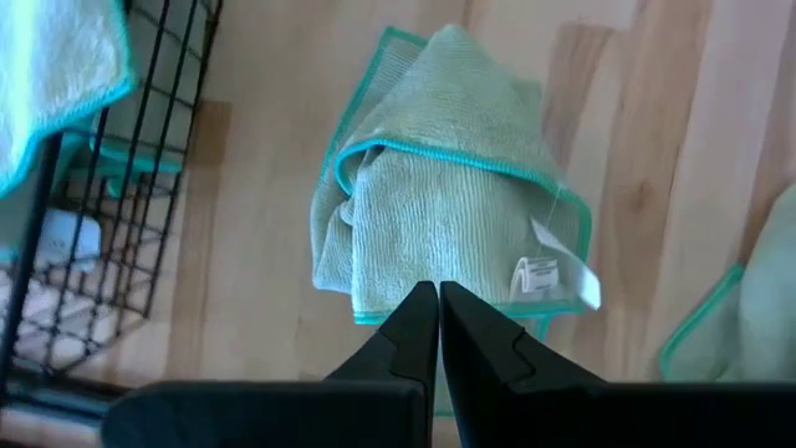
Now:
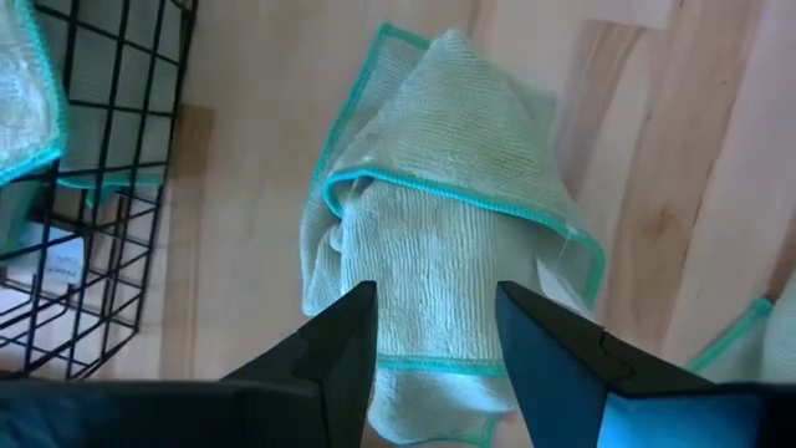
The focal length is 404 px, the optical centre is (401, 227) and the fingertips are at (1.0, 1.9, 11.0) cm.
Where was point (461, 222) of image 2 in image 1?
[462, 182]
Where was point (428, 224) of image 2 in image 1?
[433, 186]
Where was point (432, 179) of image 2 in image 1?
[436, 145]
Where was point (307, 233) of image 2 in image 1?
[317, 212]
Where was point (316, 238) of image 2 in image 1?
[326, 216]
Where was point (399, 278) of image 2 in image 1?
[407, 237]
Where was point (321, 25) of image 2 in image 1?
[331, 29]
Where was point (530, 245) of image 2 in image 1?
[524, 203]
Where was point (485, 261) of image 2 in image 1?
[486, 216]
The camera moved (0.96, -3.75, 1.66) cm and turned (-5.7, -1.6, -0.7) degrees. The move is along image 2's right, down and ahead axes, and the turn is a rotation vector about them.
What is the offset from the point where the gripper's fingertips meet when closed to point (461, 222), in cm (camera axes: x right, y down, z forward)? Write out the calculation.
In image 1: (462, 182)
Lens distortion: small
Corrected for the turn = (462, 182) rotated by (5.7, 1.6, 0.7) degrees = (475, 141)
Shift in y = 141 − 222 = -81 px
Pixels from centre = 141 − 227 = -86 px
Depth = (focal length × move down − pixels from centre × move ahead) / shift = (404 × (-3.75) − (-86) × 1.66) / (-81) = (-1515 − (-142.76)) / (-81) = -1372.24 / (-81) = 16.9 cm
Right of the camera = (x − centre x) × depth / focal length = (461 − 401) × 16.9 / 404 = 2.5 cm
Down from the camera = (y − centre y) × depth / focal length = (222 − 227) × 16.9 / 404 = -0.2 cm
From the fingertips = (right, down, depth) − fingertips = (2.5, -0.2, 16.9) − (1.0, 1.9, 11.0) = (1.5, -2.1, 5.9) cm
Between the fingers? no
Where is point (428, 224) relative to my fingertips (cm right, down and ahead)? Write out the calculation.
In image 1: (433, 186)
Lens distortion: small
Corrected for the turn = (433, 186) rotated by (5.7, 1.6, 0.7) degrees = (446, 145)
Shift in y = 145 − 224 = -79 px
Pixels from centre = 145 − 227 = -82 px
Depth = (focal length × move down − pixels from centre × move ahead) / shift = (404 × (-3.75) − (-82) × 1.66) / (-79) = (-1515 − (-136.12)) / (-79) = -1378.88 / (-79) = 17.5 cm
Right of the camera = (x − centre x) × depth / focal length = (428 − 401) × 17.5 / 404 = 1.2 cm
Down from the camera = (y − centre y) × depth / focal length = (224 − 227) × 17.5 / 404 = -0.1 cm
From the fingertips = (right, down, depth) − fingertips = (1.2, -0.1, 17.5) − (1.0, 1.9, 11.0) = (0.2, -2.0, 6.5) cm
Between the fingers? no
